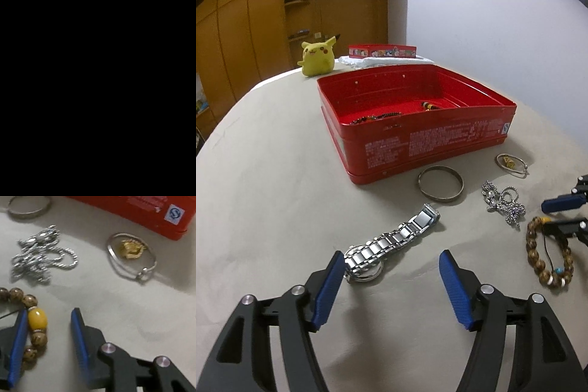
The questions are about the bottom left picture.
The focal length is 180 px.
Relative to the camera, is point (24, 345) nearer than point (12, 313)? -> yes
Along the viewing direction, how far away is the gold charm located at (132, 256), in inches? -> 6.2 inches
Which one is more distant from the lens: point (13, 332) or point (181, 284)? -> point (181, 284)
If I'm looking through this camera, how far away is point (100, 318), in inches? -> 5.2 inches
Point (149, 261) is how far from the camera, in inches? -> 6.4 inches
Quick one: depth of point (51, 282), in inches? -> 5.4 inches
